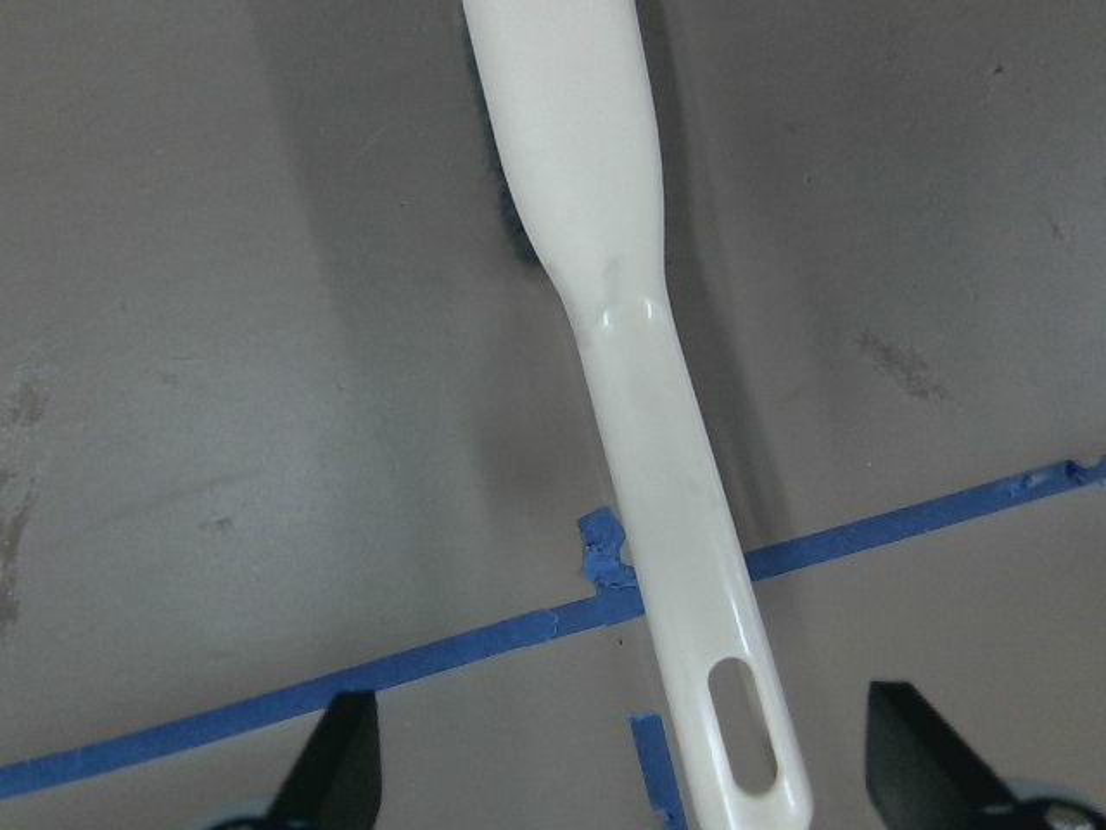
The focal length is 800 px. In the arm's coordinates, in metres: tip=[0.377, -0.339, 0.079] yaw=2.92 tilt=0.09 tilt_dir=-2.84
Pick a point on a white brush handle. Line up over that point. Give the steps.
White brush handle: pixel (562, 61)
Going straight down, the gripper lands at: (572, 583)
Gap right in the image ≈ -0.006 m
Gap up in the image ≈ 0.133 m
Image right, in the arm's axes = (cos(yaw), sin(yaw)) = (cos(2.92), sin(2.92)) = (-0.976, 0.220)
Image up, in the arm's axes = (-sin(yaw), cos(yaw)) = (-0.220, -0.976)
Move = gap right * image right + gap up * image up = -0.006 * (-0.976, 0.220) + 0.133 * (-0.220, -0.976) = (-0.023, -0.131) m
New position = tip + move = (0.377, -0.339) + (-0.023, -0.131) = (0.354, -0.470) m
Length of the move = sqrt((-0.023)^2 + (-0.131)^2) = 0.133 m
Already lined up (within 0.02 m)? 0.133 >= 0.02, so no
